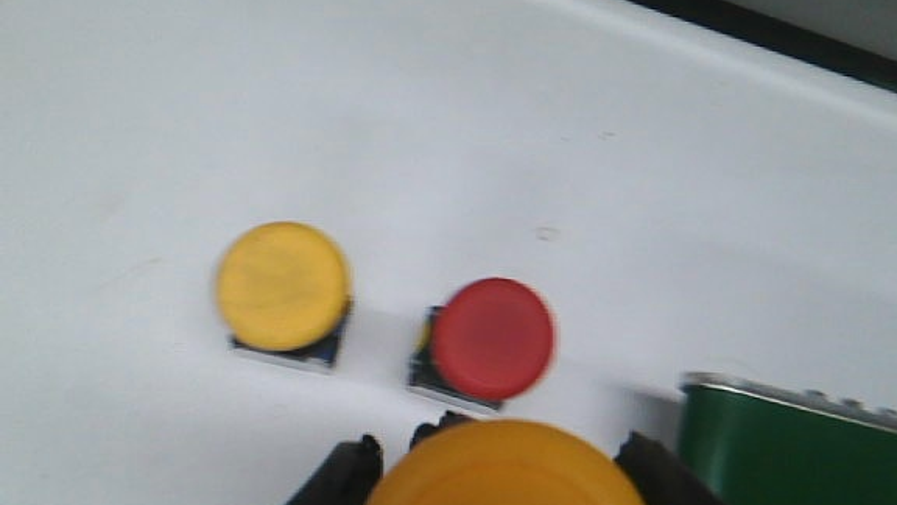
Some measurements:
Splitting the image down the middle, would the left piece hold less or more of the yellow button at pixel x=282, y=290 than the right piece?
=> More.
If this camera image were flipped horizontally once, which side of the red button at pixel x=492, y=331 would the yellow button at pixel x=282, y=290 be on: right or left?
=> Right.
